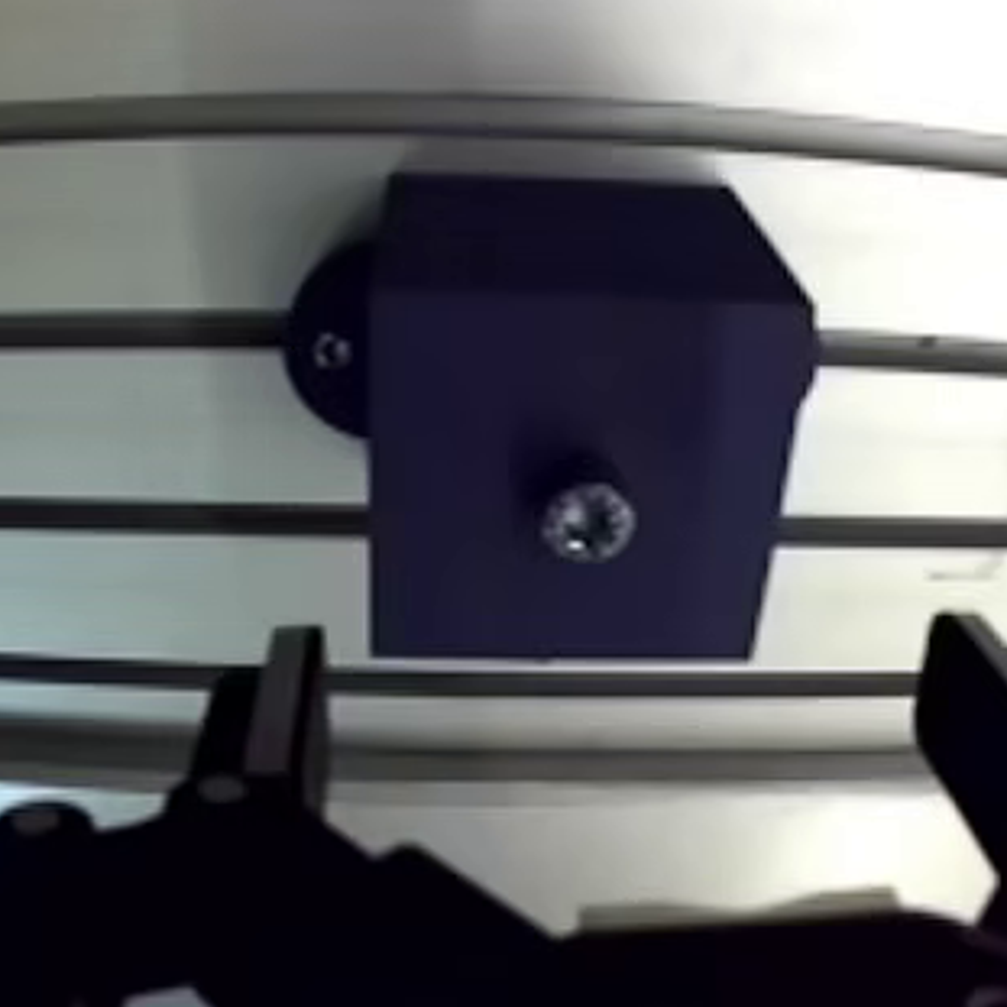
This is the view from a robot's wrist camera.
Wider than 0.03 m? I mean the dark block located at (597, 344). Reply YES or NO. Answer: YES.
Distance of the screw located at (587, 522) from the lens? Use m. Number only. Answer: 0.213
